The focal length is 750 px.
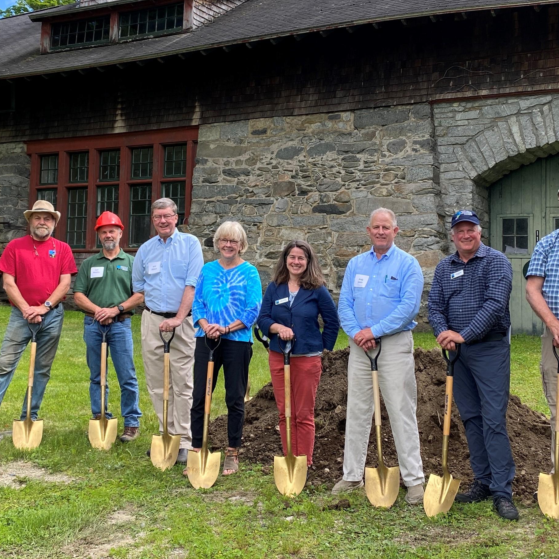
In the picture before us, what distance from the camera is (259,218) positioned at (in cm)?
1281

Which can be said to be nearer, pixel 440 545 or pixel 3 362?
pixel 440 545

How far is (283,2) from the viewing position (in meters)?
14.0

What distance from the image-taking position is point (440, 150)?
11.3 m

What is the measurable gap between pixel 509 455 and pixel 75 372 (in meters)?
5.75

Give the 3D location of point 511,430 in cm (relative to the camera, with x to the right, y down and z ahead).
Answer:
(165, 108, 526)

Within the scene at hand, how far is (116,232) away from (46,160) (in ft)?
34.0

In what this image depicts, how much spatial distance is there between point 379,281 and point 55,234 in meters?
11.6

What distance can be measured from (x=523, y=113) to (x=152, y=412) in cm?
702

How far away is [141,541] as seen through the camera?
3.89 m

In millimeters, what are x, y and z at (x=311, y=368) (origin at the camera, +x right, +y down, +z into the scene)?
(213, 578, 4878)

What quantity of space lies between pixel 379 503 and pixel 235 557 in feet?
3.56

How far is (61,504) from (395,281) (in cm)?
238

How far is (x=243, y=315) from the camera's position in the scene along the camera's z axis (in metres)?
5.06

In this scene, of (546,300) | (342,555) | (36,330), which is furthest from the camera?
(36,330)

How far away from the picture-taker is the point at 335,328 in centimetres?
500

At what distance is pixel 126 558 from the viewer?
12.0ft

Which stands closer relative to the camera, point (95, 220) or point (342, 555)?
point (342, 555)

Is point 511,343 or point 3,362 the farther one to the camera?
point 511,343

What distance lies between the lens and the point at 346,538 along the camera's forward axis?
3.91 m

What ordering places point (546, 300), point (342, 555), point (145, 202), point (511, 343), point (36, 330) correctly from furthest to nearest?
1. point (145, 202)
2. point (511, 343)
3. point (36, 330)
4. point (546, 300)
5. point (342, 555)

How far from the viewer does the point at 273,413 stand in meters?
5.98

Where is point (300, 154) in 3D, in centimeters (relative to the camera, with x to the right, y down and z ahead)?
(35, -208, 1241)
